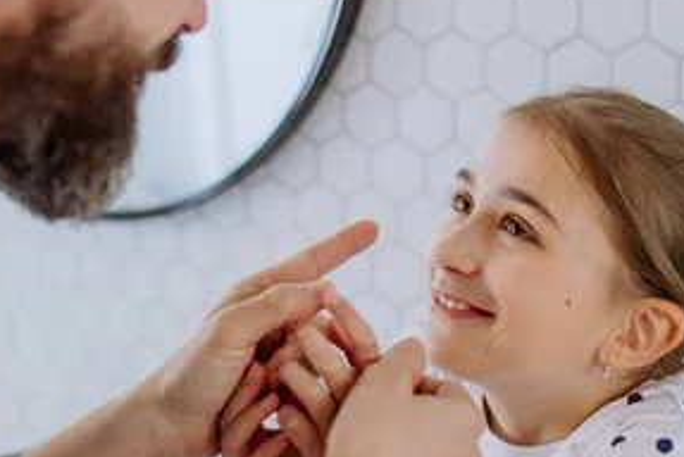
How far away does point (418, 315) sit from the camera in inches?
55.0

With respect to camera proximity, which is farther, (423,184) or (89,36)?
(423,184)

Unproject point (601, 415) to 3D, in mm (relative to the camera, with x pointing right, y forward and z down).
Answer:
(212, 1016, 153)

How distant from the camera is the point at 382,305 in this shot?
1.42 m

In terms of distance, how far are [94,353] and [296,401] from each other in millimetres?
790

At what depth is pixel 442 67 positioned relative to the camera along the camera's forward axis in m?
1.34

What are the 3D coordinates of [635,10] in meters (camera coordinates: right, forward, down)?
(0.28, 1.22, -0.21)

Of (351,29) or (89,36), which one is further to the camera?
(351,29)

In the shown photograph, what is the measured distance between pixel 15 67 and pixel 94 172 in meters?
0.11

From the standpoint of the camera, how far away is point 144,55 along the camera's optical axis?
0.78 meters

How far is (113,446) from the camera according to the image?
0.95 metres

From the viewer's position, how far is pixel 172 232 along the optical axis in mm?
1566

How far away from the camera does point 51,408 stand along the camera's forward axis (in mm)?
1732

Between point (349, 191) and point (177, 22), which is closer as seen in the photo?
point (177, 22)

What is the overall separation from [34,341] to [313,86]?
2.04ft

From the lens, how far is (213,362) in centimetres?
95

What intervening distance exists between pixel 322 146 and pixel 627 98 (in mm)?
455

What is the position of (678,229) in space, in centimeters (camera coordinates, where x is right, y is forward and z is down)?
(27, 101, 0)

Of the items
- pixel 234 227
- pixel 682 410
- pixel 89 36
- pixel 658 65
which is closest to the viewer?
pixel 89 36

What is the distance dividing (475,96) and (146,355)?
1.91 feet

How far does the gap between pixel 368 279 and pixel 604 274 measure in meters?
0.45

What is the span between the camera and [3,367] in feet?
5.80

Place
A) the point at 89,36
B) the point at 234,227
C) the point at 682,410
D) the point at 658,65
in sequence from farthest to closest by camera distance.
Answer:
1. the point at 234,227
2. the point at 658,65
3. the point at 682,410
4. the point at 89,36
